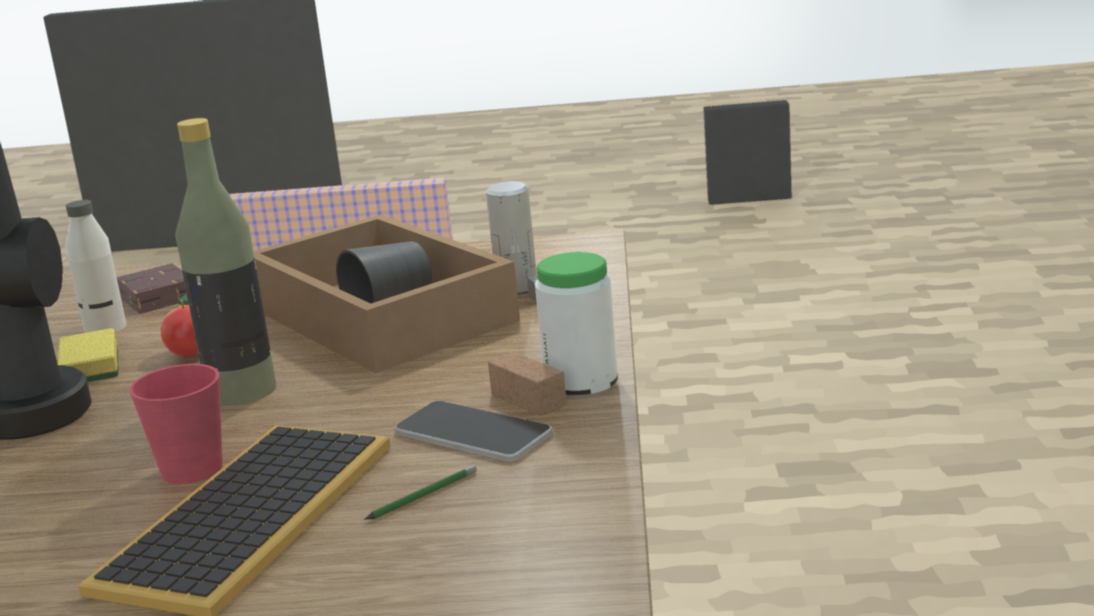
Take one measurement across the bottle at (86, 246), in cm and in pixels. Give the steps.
True size ≈ 16.1 cm
Opposite edges: (77, 201), (105, 329)
Size in pixels = √((105 − 77)² + (329 − 201)²) = 131 px
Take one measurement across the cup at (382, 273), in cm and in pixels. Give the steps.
True size ≈ 11.9 cm
Opposite edges: (336, 279), (430, 267)
Size in pixels = √((430 − 336)² + (279 − 267)²) = 95 px
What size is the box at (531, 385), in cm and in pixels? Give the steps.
True size ≈ 9.0 cm
Opposite edges: (488, 368), (566, 399)
Size in pixels = √((566 − 488)² + (399 − 368)²) = 84 px
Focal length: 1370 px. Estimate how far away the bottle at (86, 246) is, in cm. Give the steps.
Depth = focal length × true size ÷ size in pixels = 1370 × 16.1 ÷ 131 = 168.4 cm
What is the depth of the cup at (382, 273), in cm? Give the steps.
Depth = focal length × true size ÷ size in pixels = 1370 × 11.9 ÷ 95 = 171.6 cm
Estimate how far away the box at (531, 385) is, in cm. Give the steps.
Depth = focal length × true size ÷ size in pixels = 1370 × 9.0 ÷ 84 = 146.8 cm
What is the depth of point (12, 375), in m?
1.436
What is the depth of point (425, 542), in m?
1.167
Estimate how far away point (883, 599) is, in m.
2.322
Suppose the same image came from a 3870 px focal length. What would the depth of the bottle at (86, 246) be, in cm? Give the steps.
Depth = focal length × true size ÷ size in pixels = 3870 × 16.1 ÷ 131 = 475.6 cm
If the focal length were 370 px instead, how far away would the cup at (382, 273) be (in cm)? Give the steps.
Depth = focal length × true size ÷ size in pixels = 370 × 11.9 ÷ 95 = 46.3 cm
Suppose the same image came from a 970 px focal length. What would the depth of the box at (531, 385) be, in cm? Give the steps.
Depth = focal length × true size ÷ size in pixels = 970 × 9.0 ÷ 84 = 103.9 cm
